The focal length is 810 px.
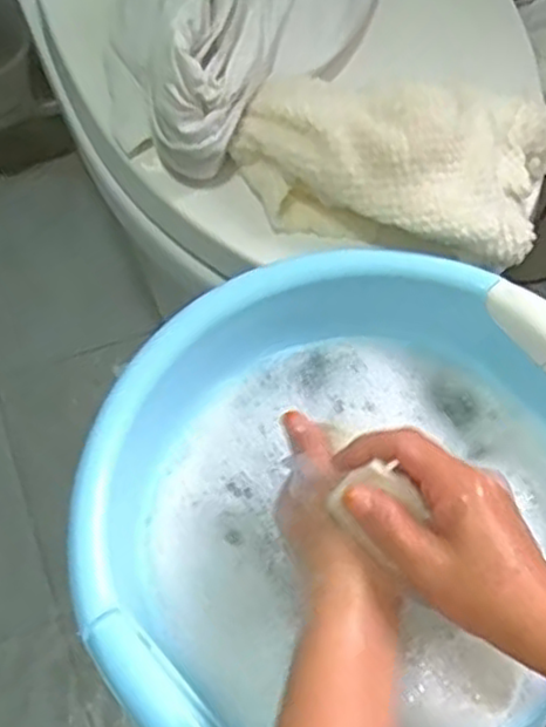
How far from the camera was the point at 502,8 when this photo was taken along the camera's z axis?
0.672 meters

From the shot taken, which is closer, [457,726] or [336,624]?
[336,624]

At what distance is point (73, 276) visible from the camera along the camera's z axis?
1.133m

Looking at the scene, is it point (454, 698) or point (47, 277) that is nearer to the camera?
point (454, 698)

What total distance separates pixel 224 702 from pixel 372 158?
1.129 ft

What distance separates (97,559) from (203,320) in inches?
6.45

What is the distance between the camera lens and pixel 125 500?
518mm

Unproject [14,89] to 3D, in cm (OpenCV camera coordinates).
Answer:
(-31.4, -33.3, 105.6)

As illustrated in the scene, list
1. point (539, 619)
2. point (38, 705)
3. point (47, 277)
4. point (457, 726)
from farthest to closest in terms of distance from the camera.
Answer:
1. point (47, 277)
2. point (38, 705)
3. point (457, 726)
4. point (539, 619)

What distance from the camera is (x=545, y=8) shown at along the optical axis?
880 mm

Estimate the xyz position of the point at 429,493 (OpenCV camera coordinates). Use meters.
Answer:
(0.077, 0.064, 0.389)

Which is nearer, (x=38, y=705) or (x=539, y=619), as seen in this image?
(x=539, y=619)

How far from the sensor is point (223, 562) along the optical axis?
0.512 m

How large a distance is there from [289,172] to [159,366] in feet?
0.506

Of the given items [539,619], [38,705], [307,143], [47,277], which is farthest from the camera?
[47,277]

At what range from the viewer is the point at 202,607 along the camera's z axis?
0.495 meters

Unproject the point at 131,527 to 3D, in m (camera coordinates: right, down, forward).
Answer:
(-0.088, 0.103, 0.509)

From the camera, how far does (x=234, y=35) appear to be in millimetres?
555

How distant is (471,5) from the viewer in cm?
69.1

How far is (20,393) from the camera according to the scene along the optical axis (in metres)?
1.001

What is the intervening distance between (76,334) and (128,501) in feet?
1.986

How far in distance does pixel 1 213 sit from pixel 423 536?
928 mm

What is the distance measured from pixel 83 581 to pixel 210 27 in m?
0.361
